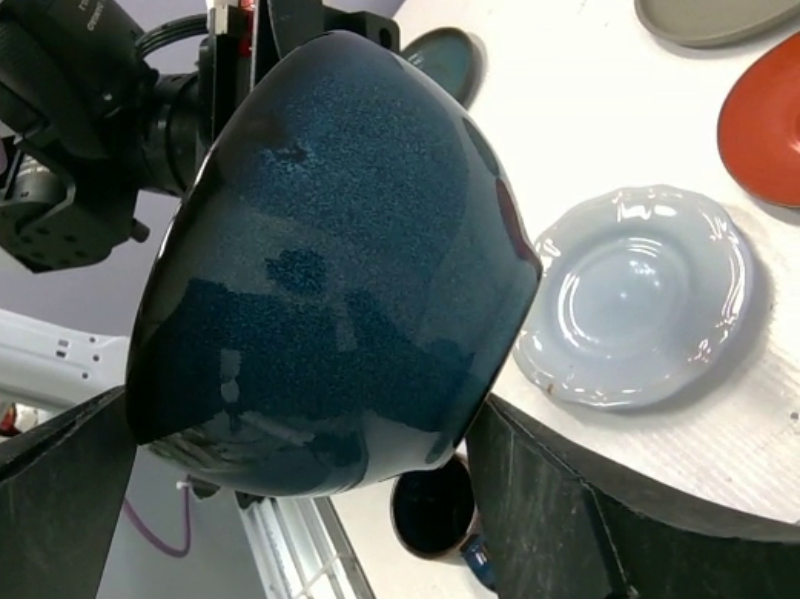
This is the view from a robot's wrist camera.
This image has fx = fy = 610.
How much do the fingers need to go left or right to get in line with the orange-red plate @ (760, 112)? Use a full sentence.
The lateral move that lines the hand up with the orange-red plate @ (760, 112) is 262 millimetres to the right.

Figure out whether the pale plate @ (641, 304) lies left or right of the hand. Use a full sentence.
The pale plate @ (641, 304) is positioned to the gripper's right.

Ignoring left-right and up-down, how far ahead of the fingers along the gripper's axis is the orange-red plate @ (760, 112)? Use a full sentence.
Moving straight along its axis, the tool tip reaches the level of the orange-red plate @ (760, 112) after 242 millimetres.

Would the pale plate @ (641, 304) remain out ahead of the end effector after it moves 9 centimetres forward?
Yes

